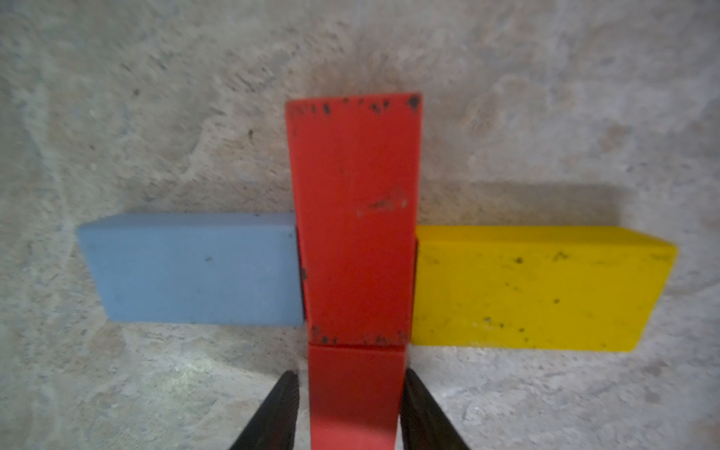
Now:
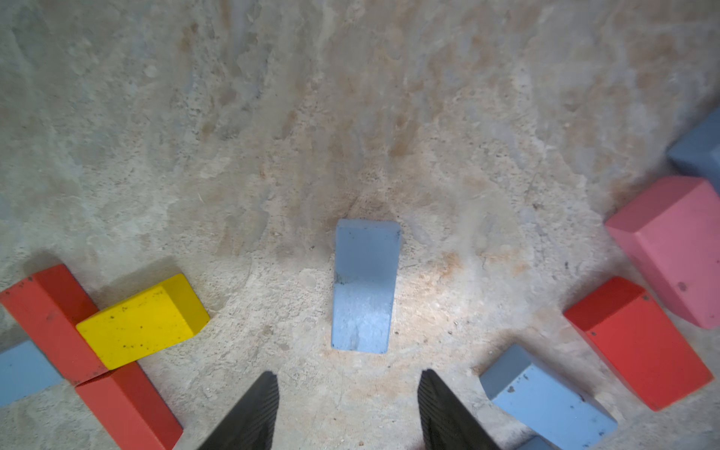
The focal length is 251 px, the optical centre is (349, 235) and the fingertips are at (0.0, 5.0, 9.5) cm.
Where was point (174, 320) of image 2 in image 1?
[631, 316]
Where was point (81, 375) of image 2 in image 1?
[347, 333]
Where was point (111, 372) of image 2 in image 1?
[405, 349]
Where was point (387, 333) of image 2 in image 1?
out of view
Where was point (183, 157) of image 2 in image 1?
out of view
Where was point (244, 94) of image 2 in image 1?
out of view
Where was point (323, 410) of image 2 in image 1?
out of view
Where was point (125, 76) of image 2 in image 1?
out of view
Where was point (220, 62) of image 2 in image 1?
out of view
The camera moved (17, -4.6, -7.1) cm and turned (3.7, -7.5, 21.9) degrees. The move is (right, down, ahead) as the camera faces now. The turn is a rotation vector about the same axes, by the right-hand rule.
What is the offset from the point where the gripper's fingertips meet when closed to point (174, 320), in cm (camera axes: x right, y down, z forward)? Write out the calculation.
Same point in image 1: (631, 316)
Lens distortion: small
Corrected for the turn = (631, 316) rotated by (-3.7, 7.5, -21.9) degrees = (739, 209)
Disparity in x = 739 - 174 = 565 px
Pixels from centre = 739 - 349 = 390 px
Depth = (focal length * move right - pixels from centre * move ahead) / disparity = (251 * 17 - 390 * (-7.1)) / 565 = (4267 - (-2769)) / 565 = 7036 / 565 = 12.5 cm
Right of the camera ~ -8.7 cm
Down from the camera ~ 3.9 cm
From the fingertips = (right, down, depth) - fingertips = (-8.7, 3.9, 12.5) - (0.0, 5.0, 9.5) = (-8.7, -1.1, 3.0) cm
Between the fingers? no
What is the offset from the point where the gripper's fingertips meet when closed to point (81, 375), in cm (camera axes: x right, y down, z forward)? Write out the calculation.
Same point in image 1: (347, 333)
Lens distortion: small
Corrected for the turn = (347, 333) rotated by (-3.7, 7.5, -21.9) degrees = (421, 341)
Disparity in x = 421 - 81 = 340 px
Pixels from centre = 421 - 349 = 72 px
Depth = (focal length * move right - pixels from centre * move ahead) / disparity = (251 * 17 - 72 * (-7.1)) / 340 = (4267 - (-511.2)) / 340 = 4778.2 / 340 = 14.1 cm
Right of the camera ~ -15.2 cm
Down from the camera ~ 7.4 cm
From the fingertips = (right, down, depth) - fingertips = (-15.2, 7.4, 14.1) - (0.0, 5.0, 9.5) = (-15.2, 2.4, 4.6) cm
Between the fingers? no
